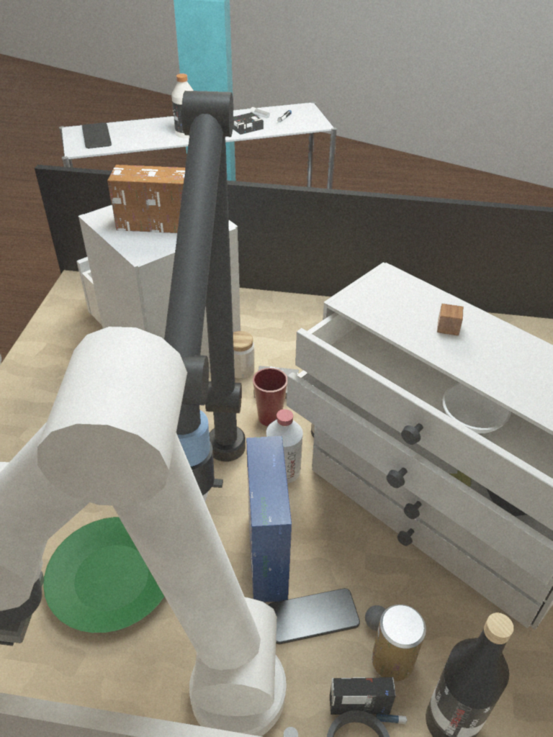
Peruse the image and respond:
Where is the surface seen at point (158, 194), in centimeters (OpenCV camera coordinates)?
(-22.2, -32.8, 126.4)

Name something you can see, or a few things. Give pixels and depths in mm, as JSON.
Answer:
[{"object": "plate", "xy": [100, 579], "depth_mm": 1144}, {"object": "can", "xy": [398, 642], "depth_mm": 949}]

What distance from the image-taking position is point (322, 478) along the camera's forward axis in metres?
1.312

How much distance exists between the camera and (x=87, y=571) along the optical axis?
1.156 m

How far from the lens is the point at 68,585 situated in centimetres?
113.2

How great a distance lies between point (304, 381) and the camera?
1.051 metres

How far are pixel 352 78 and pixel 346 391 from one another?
3485 millimetres

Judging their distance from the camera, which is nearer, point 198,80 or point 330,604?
point 330,604

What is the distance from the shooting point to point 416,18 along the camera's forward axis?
3.610 m

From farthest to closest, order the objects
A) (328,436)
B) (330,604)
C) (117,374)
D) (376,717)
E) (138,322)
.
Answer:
1. (138,322)
2. (328,436)
3. (330,604)
4. (376,717)
5. (117,374)

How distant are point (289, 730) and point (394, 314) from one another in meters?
0.607

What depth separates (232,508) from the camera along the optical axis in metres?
1.258

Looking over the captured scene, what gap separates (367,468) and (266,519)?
0.884 ft

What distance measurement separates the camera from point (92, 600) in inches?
43.94

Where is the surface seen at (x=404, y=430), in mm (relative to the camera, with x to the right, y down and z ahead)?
(173, 84, 907)

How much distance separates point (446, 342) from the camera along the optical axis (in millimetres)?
987

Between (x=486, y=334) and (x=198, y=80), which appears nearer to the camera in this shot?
(x=486, y=334)

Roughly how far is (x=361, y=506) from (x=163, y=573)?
61.4cm
